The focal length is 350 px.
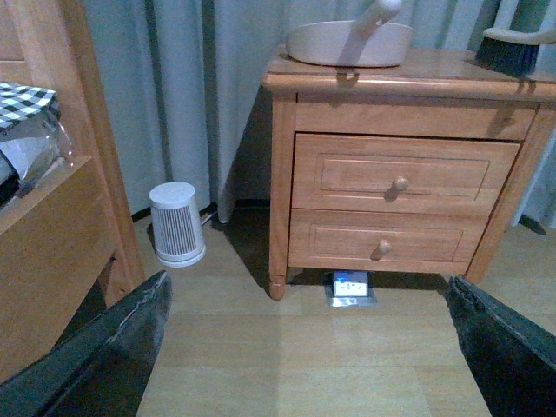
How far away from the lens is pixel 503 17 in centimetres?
69.5

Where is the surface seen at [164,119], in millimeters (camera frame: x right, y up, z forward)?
(-289, 240, 884)

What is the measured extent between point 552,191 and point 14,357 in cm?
113.1

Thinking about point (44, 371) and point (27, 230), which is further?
point (27, 230)

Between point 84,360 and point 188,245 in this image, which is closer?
point 84,360

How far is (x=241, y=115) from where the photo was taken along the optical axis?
894mm

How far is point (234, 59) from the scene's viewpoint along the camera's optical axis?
2.625 ft

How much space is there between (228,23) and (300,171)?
40.0 cm

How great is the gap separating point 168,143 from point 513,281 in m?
0.921

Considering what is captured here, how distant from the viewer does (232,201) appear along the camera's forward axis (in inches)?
39.01

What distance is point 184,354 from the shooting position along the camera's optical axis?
2.211 ft

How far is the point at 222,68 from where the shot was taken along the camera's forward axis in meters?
0.801

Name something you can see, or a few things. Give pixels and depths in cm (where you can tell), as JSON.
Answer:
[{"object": "small white ribbed bin", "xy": [176, 222], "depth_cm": 83.2}, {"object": "brush", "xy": [512, 48]}, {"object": "floor socket", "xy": [351, 286], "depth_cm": 78.8}, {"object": "dustpan", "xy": [351, 41], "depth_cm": 53.6}]

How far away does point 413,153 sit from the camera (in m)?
0.592

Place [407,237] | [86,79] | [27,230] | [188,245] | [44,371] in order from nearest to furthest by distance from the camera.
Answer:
[44,371] → [27,230] → [86,79] → [407,237] → [188,245]

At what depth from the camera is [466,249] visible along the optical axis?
2.273 feet

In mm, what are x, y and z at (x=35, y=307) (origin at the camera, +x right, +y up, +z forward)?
(-255, -99, 362)

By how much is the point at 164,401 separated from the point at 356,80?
2.018 feet
